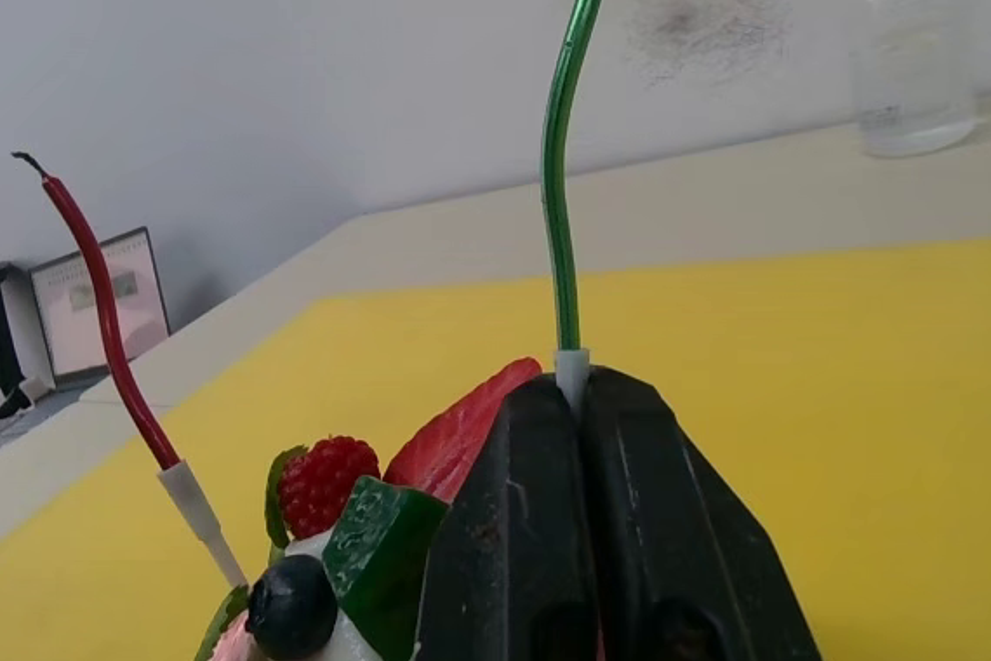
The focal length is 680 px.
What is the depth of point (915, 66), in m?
0.410
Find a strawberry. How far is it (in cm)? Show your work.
Position in the image: (315, 480)
Edge pixels: (283, 518), (361, 441)
Size in pixels = √((361 - 283)² + (518 - 441)²) = 110 px
Actual size ≈ 1.9 cm
Depth = focal length · actual size / size in pixels = 680 · 1.9 / 110 = 11.7 cm
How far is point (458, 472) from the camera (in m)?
0.111
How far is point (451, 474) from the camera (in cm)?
11.2
